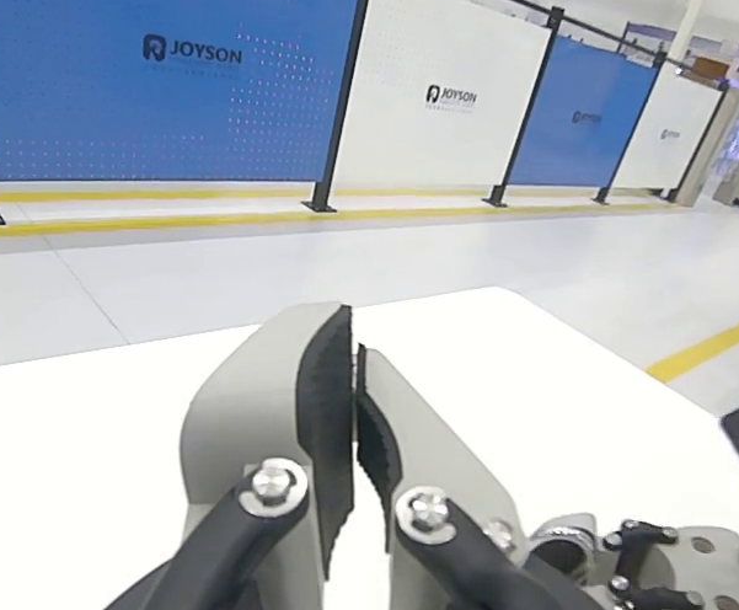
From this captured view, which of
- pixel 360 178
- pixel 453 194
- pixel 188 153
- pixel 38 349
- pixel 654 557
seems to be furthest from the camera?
pixel 453 194

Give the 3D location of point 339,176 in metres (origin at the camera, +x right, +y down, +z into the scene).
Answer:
(-0.147, -0.636, 3.003)

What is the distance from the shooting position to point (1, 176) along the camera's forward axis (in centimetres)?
201.1

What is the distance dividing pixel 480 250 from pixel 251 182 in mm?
1140

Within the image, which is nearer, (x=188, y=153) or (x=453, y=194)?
(x=188, y=153)

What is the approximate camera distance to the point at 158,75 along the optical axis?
86.46 inches

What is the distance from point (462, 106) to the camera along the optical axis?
330.8 cm

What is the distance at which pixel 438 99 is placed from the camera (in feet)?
10.383

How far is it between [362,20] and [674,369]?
1.990 m

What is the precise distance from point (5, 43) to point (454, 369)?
75.38 inches

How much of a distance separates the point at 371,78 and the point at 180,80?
95.2cm

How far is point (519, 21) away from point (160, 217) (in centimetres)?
222.8

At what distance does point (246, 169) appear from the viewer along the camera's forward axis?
2.618 metres

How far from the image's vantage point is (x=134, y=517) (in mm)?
384

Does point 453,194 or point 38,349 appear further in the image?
point 453,194

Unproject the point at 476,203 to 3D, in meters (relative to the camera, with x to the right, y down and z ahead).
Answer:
(0.655, -0.618, 3.669)

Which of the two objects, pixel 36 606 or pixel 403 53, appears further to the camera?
pixel 403 53

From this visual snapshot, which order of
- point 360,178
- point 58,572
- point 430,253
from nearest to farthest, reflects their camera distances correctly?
point 58,572
point 430,253
point 360,178

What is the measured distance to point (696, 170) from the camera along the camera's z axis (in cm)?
514.7

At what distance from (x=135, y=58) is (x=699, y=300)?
9.717 ft

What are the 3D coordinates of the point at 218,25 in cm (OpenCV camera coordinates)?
(-55.7, -102.9, 224.8)

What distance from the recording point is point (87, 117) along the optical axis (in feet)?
6.909

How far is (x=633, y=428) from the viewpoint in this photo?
0.633 m
